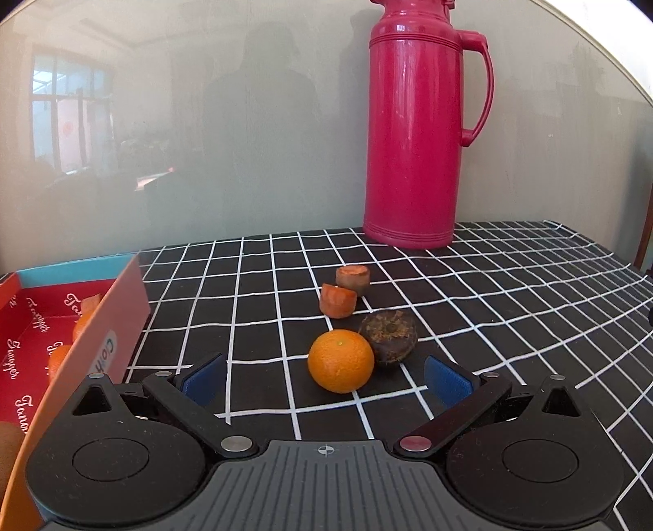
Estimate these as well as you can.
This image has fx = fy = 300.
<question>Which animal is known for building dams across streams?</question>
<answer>The beaver</answer>
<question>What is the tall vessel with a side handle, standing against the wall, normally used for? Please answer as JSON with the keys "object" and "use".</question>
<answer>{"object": "thermos jug", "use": "keeping liquids hot or cold and pouring them"}</answer>
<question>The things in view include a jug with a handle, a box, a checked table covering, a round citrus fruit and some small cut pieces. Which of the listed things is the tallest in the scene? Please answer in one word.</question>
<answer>Jug</answer>
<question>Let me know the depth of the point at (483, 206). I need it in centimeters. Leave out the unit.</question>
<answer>51</answer>
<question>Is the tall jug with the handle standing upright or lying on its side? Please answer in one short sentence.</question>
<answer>The jug is standing upright.</answer>
